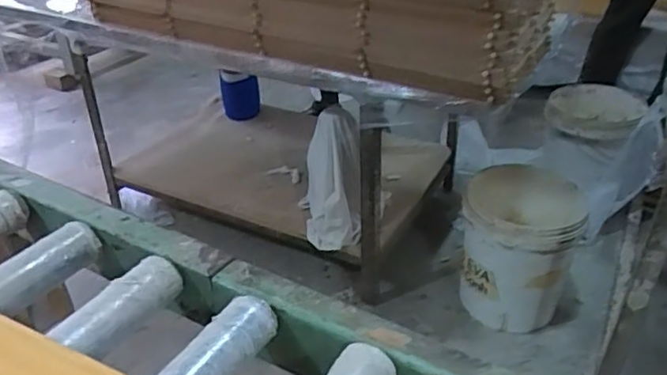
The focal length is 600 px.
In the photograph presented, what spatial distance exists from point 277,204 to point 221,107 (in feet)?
2.52

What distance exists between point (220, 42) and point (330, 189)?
495 millimetres

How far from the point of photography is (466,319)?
1631 mm

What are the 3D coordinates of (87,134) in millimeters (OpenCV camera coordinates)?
(-1052, -228, 2554)

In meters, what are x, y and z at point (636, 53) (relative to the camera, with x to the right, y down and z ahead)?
(1.244, -0.550, 2.454)

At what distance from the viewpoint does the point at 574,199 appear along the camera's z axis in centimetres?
163.5

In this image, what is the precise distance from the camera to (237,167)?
213.3 cm

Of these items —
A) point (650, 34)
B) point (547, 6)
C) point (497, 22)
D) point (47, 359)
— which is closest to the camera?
point (47, 359)

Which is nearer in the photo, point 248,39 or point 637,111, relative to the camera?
point 248,39

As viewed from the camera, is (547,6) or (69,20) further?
(69,20)

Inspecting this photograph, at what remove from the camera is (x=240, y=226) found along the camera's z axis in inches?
75.84

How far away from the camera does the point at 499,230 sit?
4.806 ft

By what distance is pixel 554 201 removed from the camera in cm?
165.3

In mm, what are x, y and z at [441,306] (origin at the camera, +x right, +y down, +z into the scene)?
(304, 335, 1684)

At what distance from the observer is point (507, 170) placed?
1664mm

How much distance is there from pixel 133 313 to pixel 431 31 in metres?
0.79

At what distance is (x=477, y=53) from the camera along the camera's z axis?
111.8 cm

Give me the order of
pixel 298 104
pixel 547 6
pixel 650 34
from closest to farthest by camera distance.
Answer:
pixel 547 6
pixel 650 34
pixel 298 104

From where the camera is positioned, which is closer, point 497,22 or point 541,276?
point 497,22

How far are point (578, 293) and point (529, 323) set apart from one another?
0.873 ft

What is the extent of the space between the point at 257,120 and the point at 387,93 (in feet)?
3.86

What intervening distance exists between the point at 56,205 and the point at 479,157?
182.1cm

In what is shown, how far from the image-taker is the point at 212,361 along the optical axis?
62.6 centimetres
